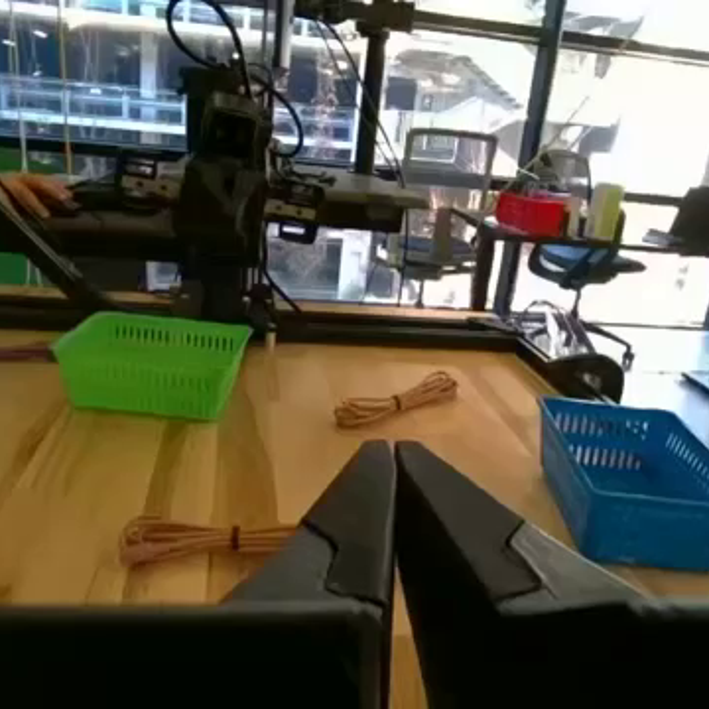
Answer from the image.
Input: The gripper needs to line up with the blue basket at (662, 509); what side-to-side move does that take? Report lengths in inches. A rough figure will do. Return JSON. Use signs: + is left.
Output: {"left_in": -7}
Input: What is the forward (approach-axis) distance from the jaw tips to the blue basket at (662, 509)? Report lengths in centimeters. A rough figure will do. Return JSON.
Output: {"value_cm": 23}
